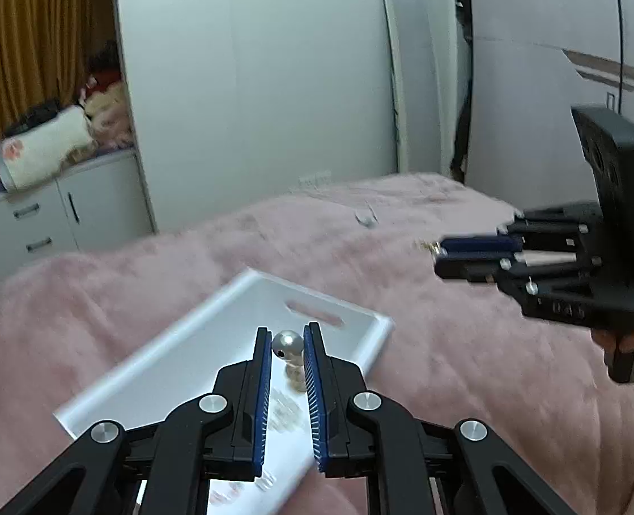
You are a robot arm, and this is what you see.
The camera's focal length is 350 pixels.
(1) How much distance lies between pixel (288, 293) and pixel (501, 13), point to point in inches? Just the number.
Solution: 76.1
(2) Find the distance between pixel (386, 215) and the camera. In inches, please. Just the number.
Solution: 28.9
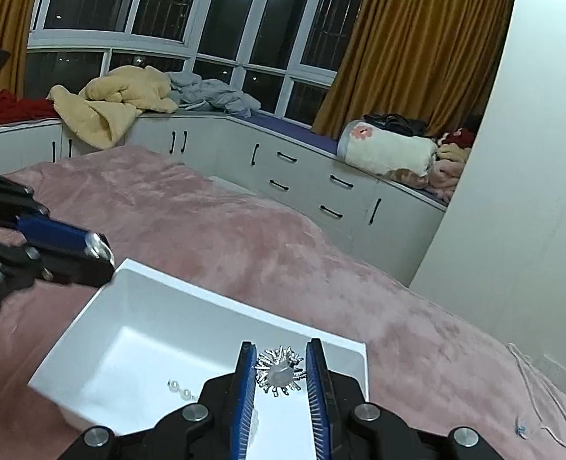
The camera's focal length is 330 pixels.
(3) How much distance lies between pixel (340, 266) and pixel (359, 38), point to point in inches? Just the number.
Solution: 71.5
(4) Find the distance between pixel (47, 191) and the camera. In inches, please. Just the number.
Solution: 25.8
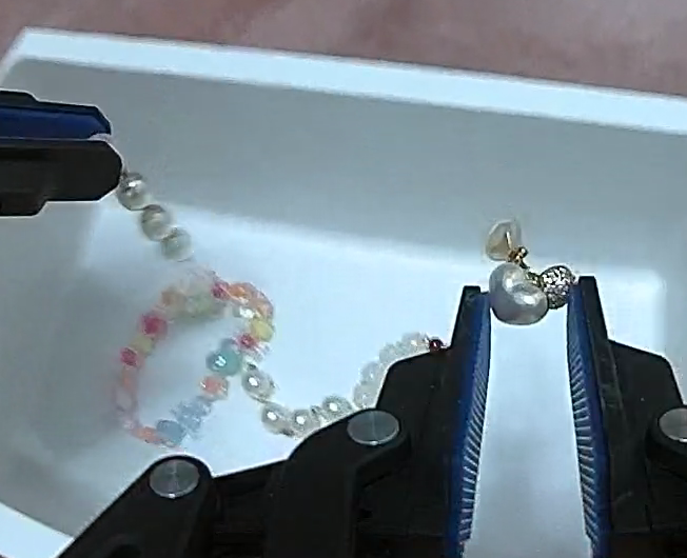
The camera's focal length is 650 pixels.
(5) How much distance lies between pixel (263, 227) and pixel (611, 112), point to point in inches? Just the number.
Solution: 6.6
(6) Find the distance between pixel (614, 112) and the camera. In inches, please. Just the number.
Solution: 7.4
